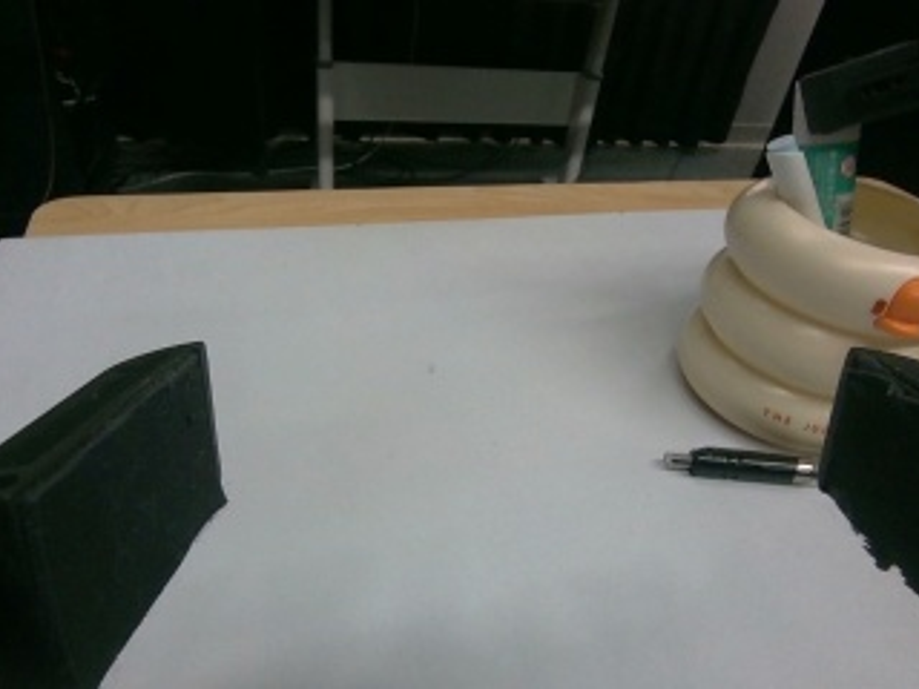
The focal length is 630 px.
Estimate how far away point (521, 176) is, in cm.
206.1
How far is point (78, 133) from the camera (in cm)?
141.6
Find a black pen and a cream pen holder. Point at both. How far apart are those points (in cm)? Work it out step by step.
Black pen: pixel (710, 463), depth ≈ 25.9 cm
Cream pen holder: pixel (811, 294), depth ≈ 23.7 cm
Difference in the image plane ≈ 7.5 cm
Depth difference = 25.9 - 23.7 = 2.2 cm
Straight-line distance = √(difference in the image plane² + depth difference²) = √(7.5² + 2.2²) = 7.8 cm
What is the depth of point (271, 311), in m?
0.32
